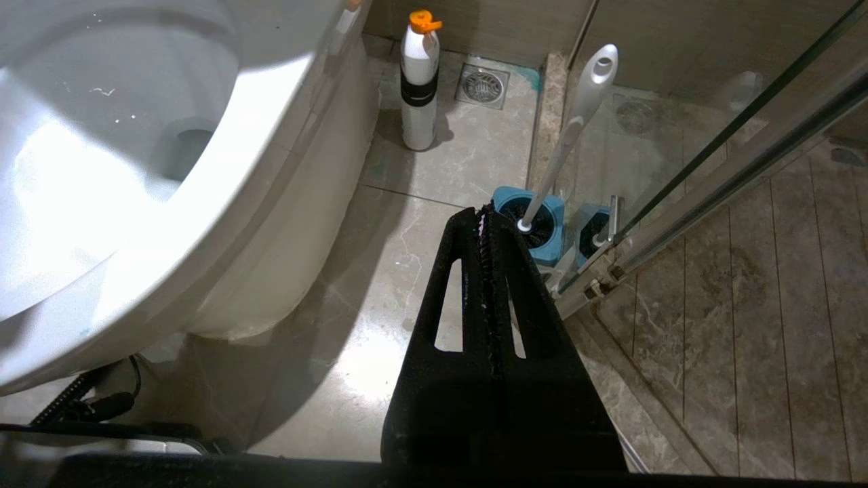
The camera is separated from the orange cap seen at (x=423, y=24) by 23 inches.
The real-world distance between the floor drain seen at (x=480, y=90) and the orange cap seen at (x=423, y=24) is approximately 13 inches.
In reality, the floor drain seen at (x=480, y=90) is 4 inches wide.
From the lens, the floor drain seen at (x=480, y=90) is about 35 inches away.
